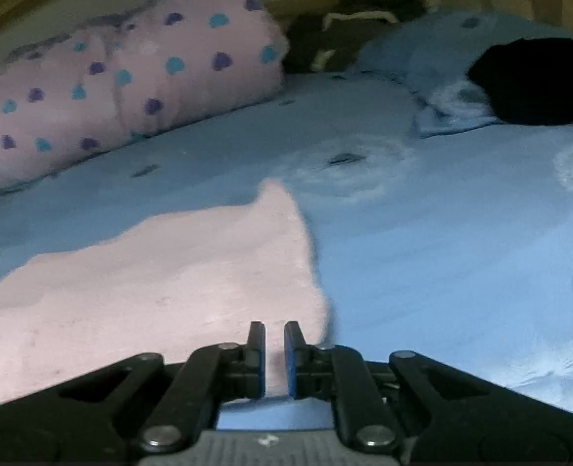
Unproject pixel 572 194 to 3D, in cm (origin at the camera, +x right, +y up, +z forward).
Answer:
(27.4, 3.9, 27.0)

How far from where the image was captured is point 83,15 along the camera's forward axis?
41.40 inches

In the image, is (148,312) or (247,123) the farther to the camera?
(247,123)

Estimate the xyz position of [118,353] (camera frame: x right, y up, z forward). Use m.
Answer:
(-0.110, -0.079, 0.214)

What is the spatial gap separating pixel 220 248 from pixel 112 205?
29.6 centimetres

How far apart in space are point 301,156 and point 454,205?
0.746 ft

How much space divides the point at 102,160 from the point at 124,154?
0.187 ft

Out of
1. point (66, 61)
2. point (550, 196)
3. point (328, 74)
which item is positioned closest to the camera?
point (550, 196)

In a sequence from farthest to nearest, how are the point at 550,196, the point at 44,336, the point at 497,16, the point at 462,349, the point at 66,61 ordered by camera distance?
the point at 66,61, the point at 497,16, the point at 550,196, the point at 44,336, the point at 462,349

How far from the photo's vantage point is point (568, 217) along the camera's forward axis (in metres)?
0.246

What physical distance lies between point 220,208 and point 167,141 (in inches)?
18.32

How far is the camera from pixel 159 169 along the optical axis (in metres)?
0.620

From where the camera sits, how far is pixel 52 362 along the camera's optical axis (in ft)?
0.698

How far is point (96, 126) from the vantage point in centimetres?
74.0

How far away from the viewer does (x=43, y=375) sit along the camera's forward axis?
0.203m

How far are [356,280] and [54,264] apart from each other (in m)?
0.341

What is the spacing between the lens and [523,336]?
17.6cm

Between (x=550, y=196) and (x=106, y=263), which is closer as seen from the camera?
(x=550, y=196)

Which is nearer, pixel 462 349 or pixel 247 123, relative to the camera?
pixel 462 349

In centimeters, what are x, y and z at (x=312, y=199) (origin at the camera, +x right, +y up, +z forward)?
(2.6, 3.4, 36.9)

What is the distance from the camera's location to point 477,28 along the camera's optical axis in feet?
2.119

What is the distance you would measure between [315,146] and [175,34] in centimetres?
46.6

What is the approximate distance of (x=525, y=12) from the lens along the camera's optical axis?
0.562 meters
